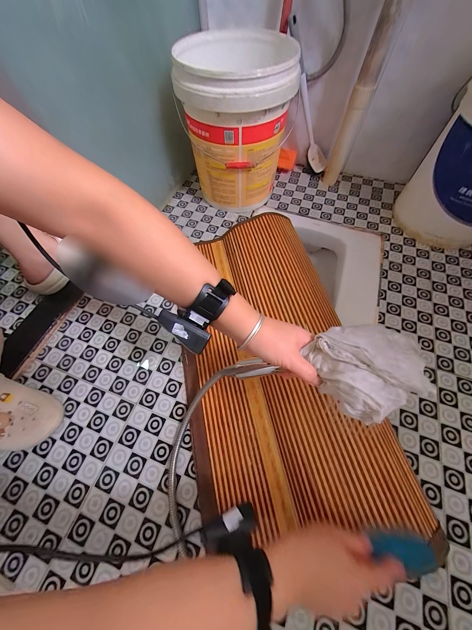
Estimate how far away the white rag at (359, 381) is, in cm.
24.4
